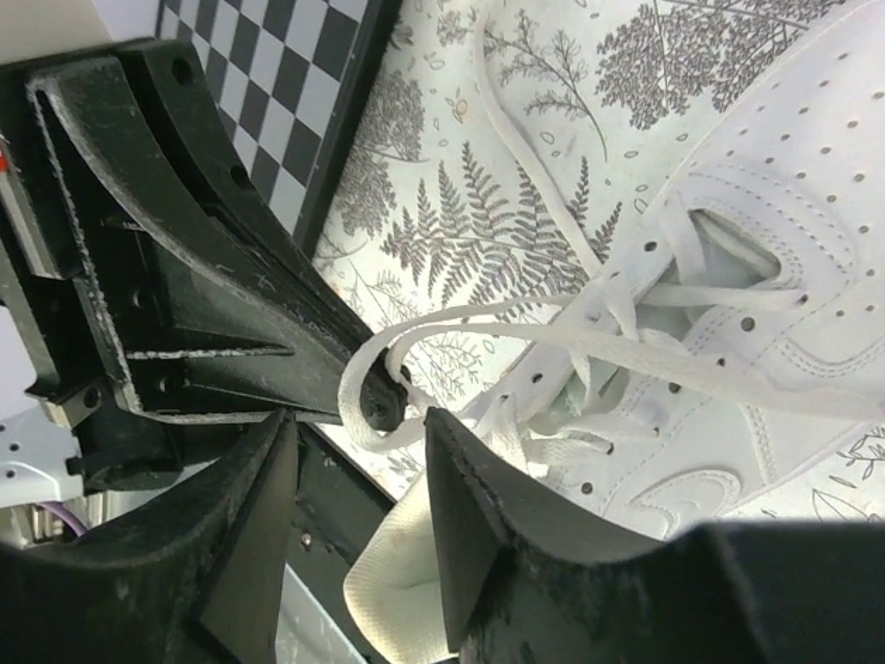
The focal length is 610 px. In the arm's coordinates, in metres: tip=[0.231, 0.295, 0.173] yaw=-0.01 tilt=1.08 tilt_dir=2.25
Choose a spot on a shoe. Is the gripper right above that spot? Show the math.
Shoe: pixel (749, 345)
Spot straight below the gripper: (531, 383)
Offset right in the picture ≈ 0.052 m
Offset up in the picture ≈ 0.015 m
Picture right, in the arm's axes = (cos(yaw), sin(yaw)) = (cos(-0.01), sin(-0.01)) = (1.000, -0.010)
Picture up, in the arm's axes = (-sin(yaw), cos(yaw)) = (0.010, 1.000)
Move = offset right * picture right + offset up * picture up = 0.052 * (1.000, -0.010) + 0.015 * (0.010, 1.000) = (0.052, 0.014) m
New position = tip + move = (0.231, 0.295) + (0.052, 0.014) = (0.283, 0.309) m
Length of the move = sqrt(0.052^2 + 0.014^2) = 0.054 m
Lined up (within 0.02 m)? 0.054 >= 0.02, so no
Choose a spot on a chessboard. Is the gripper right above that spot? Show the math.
Chessboard: pixel (289, 49)
Spot straight below the gripper: (531, 383)
Offset right in the picture ≈ -0.249 m
Offset up in the picture ≈ 0.184 m
Picture right, in the arm's axes = (cos(yaw), sin(yaw)) = (cos(-0.01), sin(-0.01)) = (1.000, -0.010)
Picture up, in the arm's axes = (-sin(yaw), cos(yaw)) = (0.010, 1.000)
Move = offset right * picture right + offset up * picture up = -0.249 * (1.000, -0.010) + 0.184 * (0.010, 1.000) = (-0.247, 0.186) m
New position = tip + move = (0.231, 0.295) + (-0.247, 0.186) = (-0.016, 0.481) m
Length of the move = sqrt((-0.247)^2 + 0.186^2) = 0.309 m
Lined up (within 0.02 m)? 0.309 >= 0.02, so no
